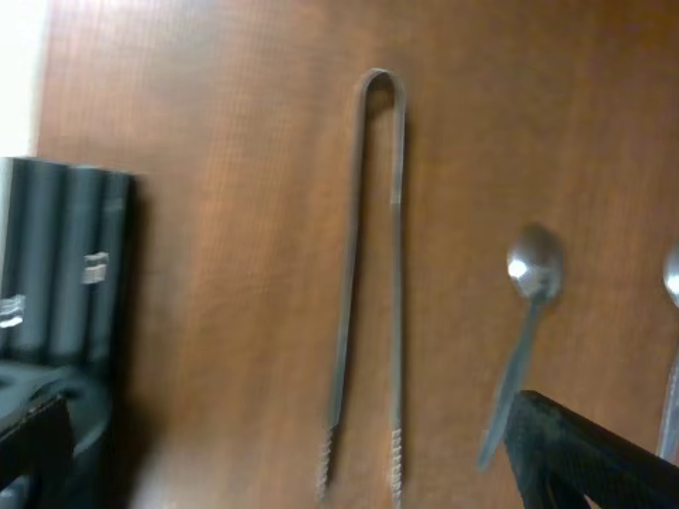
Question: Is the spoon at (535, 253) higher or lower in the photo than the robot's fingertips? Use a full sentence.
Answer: The spoon at (535, 253) is higher in the photo.

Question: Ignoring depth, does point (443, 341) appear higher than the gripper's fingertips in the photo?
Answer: Yes.

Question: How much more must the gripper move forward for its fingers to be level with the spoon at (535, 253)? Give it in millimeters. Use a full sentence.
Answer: Only counting the approach direction, the spoon at (535, 253) is forward of the fingertip plane by 148 mm.

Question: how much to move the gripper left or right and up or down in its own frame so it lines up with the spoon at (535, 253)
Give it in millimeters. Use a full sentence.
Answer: The sideways and vertical offset from the gripper's axis to the spoon at (535, 253) is 129 mm to the right and 34 mm down.

